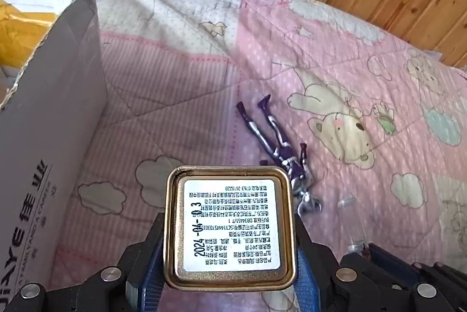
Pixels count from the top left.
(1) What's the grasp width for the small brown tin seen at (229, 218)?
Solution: It's about 1.8 in across.
